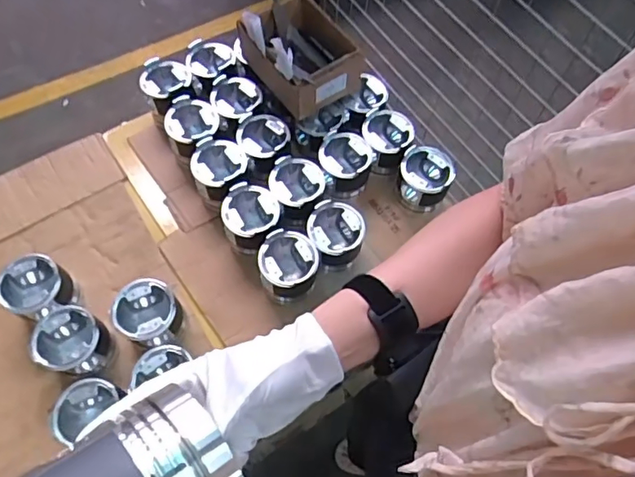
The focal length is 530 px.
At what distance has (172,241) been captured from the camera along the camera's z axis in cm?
99.8

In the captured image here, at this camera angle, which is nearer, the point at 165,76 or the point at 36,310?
the point at 36,310

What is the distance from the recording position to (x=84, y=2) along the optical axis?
2066 mm

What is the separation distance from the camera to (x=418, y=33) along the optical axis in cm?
86.7

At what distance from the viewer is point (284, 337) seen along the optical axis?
389mm

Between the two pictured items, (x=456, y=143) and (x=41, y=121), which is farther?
(x=41, y=121)

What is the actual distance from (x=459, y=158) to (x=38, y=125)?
151.8 cm

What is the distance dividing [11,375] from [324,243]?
0.573m

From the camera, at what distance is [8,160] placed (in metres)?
1.745

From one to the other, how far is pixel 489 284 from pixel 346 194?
2.386 feet

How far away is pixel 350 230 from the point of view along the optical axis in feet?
3.054

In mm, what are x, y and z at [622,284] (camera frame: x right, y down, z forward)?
(129, 19, 218)

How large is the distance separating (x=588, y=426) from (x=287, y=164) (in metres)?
0.800

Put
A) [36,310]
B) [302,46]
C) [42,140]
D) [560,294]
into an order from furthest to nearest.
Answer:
1. [42,140]
2. [302,46]
3. [36,310]
4. [560,294]

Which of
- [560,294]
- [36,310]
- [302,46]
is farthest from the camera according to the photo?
[302,46]

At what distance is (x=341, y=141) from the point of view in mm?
1010

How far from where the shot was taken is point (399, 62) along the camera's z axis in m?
0.965

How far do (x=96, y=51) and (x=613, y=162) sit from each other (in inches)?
90.06

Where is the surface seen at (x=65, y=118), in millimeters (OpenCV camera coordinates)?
(-887, -423, 1882)

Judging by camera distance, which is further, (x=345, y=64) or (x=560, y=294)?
(x=345, y=64)

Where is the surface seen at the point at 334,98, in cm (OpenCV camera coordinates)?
(3.4, -27.1, 101.3)

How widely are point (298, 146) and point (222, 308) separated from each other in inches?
13.99

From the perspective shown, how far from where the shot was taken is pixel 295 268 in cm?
93.1
